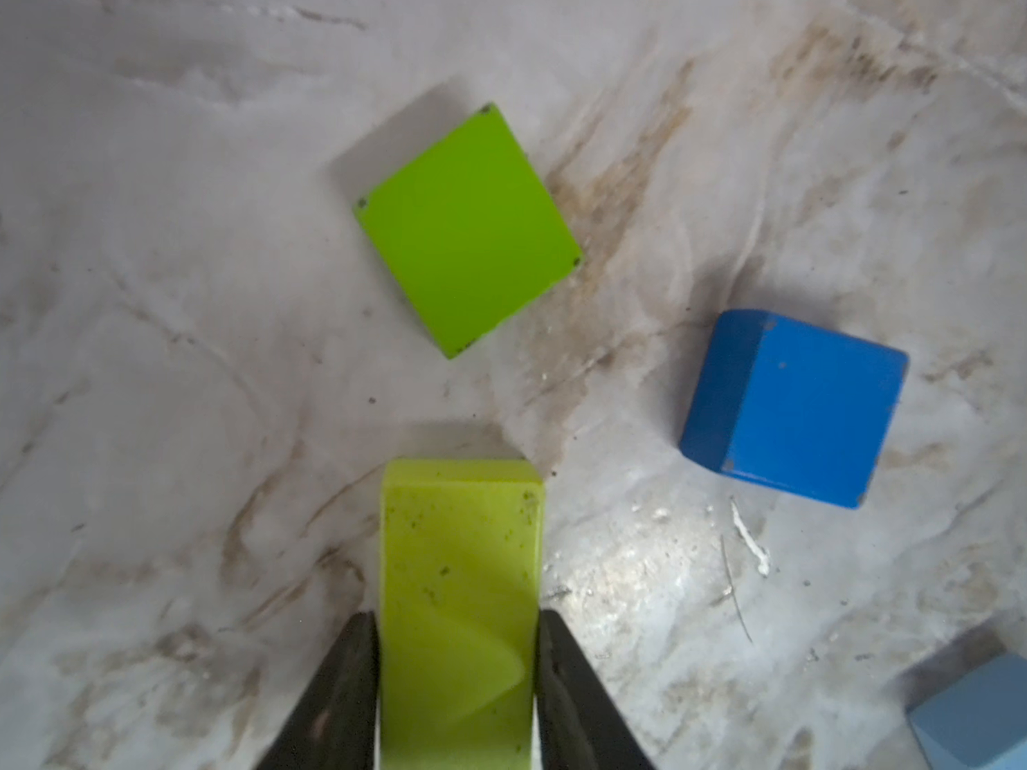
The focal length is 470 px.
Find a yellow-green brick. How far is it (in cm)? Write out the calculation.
Pixel: (461, 512)
Edge pixels: (380, 613), (537, 617)
Apparent size = sqrt((537 - 380)**2 + (617 - 613)**2) = 157 px
Physical size ~ 2.8 cm
Distance from the camera = focal length * physical size / apparent size = 470 * 2.8 / 157 = 8.4 cm
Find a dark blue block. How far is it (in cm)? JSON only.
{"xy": [798, 387], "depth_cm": 8.6}
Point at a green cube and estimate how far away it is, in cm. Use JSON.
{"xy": [461, 221], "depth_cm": 7.9}
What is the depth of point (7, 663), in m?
0.099
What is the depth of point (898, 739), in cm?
11.3
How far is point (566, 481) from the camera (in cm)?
10.1
